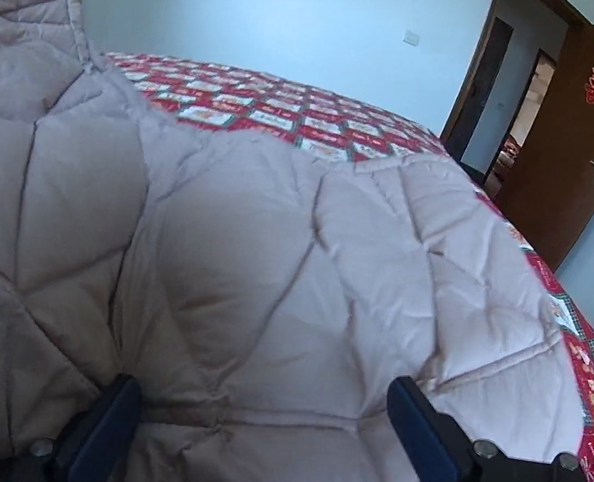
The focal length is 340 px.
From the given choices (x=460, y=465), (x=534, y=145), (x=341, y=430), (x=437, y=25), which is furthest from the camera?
(x=534, y=145)

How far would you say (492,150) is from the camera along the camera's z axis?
143.69 inches

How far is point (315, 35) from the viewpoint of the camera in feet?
6.092

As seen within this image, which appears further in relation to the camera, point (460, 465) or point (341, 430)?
point (341, 430)

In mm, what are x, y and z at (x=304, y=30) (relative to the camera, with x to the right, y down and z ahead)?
(86, -1352, 1838)

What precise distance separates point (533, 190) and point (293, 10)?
2.086 metres

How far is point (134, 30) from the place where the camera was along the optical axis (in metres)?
1.793

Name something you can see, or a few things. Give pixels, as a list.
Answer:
- coat [272,270]

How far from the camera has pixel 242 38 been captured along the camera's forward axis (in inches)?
73.66

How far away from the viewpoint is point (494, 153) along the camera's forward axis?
3667 mm

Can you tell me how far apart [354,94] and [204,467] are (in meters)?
2.265

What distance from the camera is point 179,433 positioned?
0.304 ft

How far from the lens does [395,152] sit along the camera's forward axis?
68.4 cm

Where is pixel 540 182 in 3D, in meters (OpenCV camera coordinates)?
(1.829, -0.508, 2.014)

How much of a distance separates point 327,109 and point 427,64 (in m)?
1.512

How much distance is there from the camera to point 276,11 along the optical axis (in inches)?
69.86

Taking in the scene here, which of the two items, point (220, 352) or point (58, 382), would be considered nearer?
point (58, 382)

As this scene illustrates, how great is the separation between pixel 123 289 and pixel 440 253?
0.189 metres
